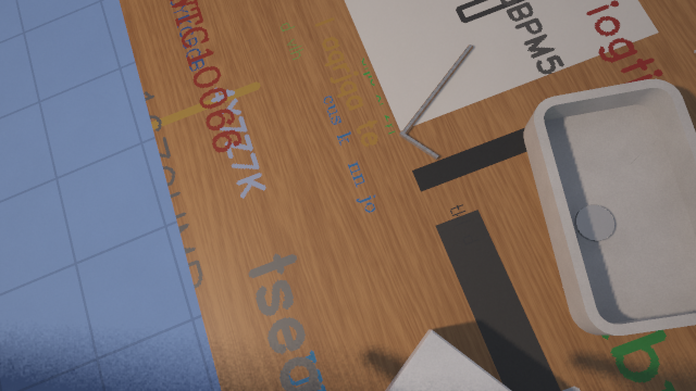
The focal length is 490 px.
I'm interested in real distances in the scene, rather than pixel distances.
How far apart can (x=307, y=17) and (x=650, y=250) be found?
231mm

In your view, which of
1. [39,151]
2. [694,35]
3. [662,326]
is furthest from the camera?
[39,151]

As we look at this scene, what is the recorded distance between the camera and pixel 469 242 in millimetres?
256

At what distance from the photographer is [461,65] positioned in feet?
0.928

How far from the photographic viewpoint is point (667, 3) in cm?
27.9

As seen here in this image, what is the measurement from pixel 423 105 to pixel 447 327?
0.121m

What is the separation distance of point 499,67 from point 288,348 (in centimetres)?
19.4

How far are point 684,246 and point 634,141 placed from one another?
2.27 inches

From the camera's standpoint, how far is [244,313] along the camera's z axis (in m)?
0.259

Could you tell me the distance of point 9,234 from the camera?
28.8 cm

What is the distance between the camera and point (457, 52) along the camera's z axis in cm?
28.5

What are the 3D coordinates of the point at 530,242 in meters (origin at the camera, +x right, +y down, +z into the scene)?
(0.094, 0.024, 0.252)

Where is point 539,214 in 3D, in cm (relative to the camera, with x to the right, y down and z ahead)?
(10.0, 1.0, 25.6)

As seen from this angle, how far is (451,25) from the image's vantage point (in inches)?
11.44

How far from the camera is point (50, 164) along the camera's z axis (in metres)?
0.297

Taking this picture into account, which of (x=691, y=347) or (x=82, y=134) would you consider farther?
(x=82, y=134)

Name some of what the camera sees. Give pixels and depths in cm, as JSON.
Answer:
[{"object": "hex key", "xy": [429, 101], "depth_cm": 27.6}, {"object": "coin", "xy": [594, 223], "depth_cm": 24.6}, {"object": "tray", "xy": [644, 197], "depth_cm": 24.9}]
